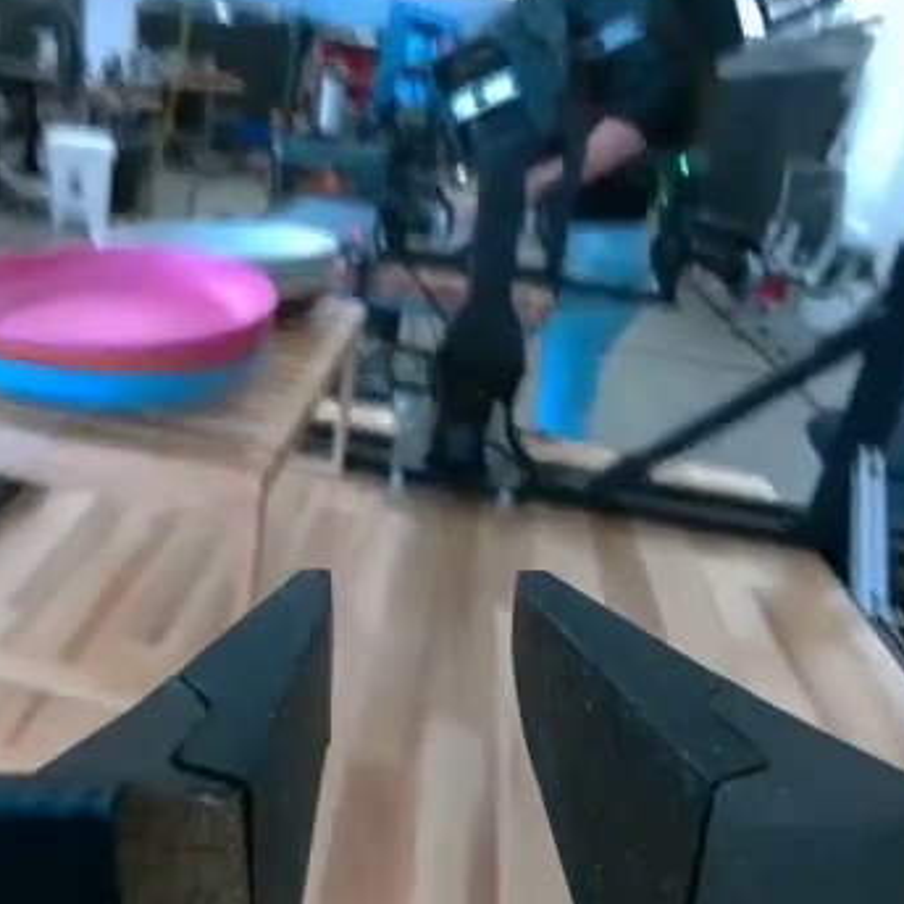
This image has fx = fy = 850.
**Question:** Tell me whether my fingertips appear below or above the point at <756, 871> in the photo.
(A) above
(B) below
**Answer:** A

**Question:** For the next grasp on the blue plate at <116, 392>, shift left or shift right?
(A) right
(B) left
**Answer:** B

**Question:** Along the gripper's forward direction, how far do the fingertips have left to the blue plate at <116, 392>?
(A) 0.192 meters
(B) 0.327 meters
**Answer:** B

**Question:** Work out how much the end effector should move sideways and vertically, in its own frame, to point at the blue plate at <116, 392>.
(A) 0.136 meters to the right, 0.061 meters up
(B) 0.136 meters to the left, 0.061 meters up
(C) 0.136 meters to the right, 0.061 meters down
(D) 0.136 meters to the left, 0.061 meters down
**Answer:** D

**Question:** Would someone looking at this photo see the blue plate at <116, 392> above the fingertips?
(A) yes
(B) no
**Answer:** A

